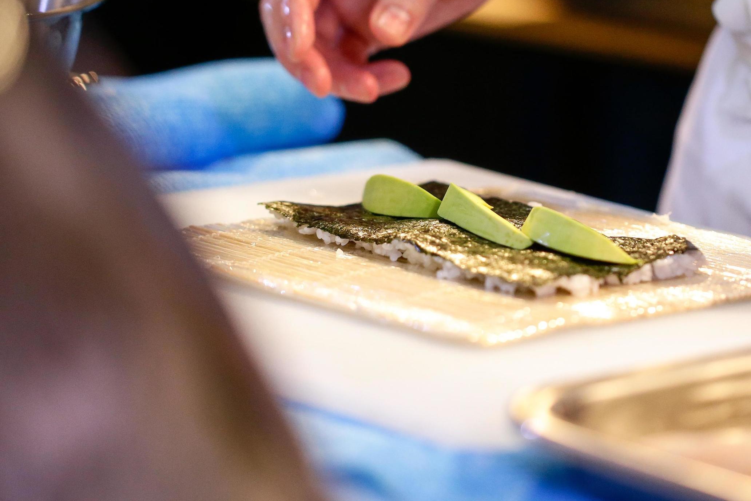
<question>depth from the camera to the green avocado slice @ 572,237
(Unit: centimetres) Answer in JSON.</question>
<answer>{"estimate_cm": 69.4}</answer>
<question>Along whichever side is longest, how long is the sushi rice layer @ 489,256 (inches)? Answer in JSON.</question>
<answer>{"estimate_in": 7.7}</answer>
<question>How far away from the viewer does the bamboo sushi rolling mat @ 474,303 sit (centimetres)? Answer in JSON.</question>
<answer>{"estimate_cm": 64.9}</answer>
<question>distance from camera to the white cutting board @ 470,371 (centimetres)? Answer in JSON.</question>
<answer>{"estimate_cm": 58.5}</answer>
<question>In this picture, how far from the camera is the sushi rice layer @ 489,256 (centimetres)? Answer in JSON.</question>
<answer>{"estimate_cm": 69.1}</answer>
